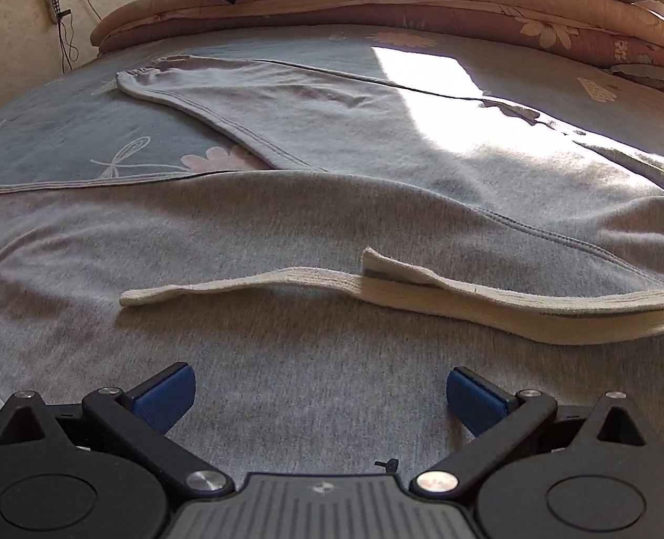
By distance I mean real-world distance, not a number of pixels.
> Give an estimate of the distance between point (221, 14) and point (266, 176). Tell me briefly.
Approximately 1020 mm.
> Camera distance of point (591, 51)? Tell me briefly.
688 mm from the camera.
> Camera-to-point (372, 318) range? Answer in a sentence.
Point (372, 318) sits about 183 mm away.
